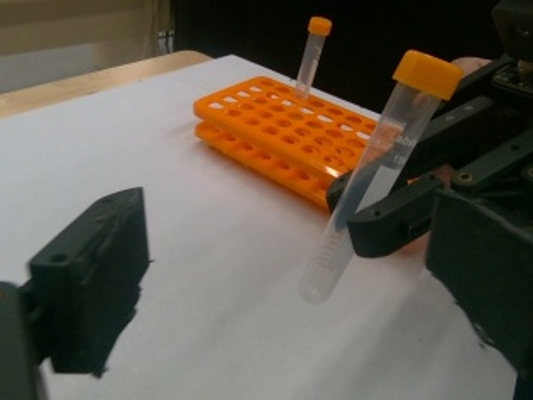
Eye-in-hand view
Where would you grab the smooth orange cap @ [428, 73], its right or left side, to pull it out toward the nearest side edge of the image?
right
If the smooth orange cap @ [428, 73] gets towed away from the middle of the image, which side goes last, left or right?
left
